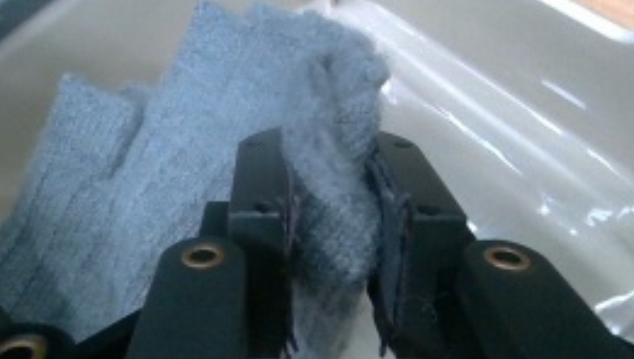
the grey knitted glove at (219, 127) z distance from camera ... 10.7 centimetres
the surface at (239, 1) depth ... 20.8 centimetres
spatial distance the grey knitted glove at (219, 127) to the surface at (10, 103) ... 10.5 centimetres
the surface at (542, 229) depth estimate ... 18.3 centimetres
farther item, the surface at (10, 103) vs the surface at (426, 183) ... The surface at (10, 103)
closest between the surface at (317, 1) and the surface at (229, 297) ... The surface at (229, 297)
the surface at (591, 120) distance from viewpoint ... 18.2 centimetres
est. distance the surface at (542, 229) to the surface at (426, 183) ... 11.3 centimetres
